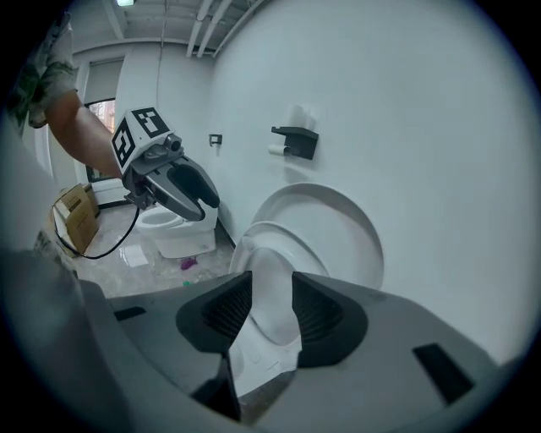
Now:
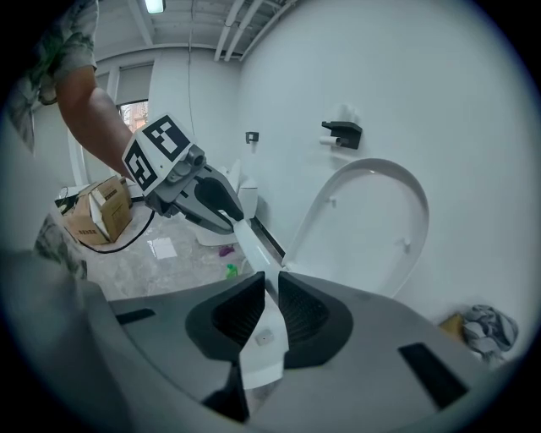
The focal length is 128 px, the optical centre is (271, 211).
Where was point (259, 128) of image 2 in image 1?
[222, 130]
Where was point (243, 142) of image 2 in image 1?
[207, 145]
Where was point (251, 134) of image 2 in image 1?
[215, 137]
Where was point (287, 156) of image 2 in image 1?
[245, 163]
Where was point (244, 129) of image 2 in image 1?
[209, 131]
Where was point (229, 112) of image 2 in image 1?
[198, 111]
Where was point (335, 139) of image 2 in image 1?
[283, 148]
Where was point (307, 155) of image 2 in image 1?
[262, 163]
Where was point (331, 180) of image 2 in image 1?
[264, 207]
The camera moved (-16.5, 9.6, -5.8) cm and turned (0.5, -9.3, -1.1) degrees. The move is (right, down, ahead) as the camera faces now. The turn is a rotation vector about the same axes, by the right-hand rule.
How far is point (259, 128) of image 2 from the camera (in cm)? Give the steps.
Same point in image 1: (222, 130)
Lens distortion: too large to triangulate
Depth: about 135.4 cm
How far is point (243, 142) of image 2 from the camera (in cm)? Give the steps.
Same point in image 1: (207, 145)
Lens distortion: too large to triangulate
Depth: about 184.1 cm
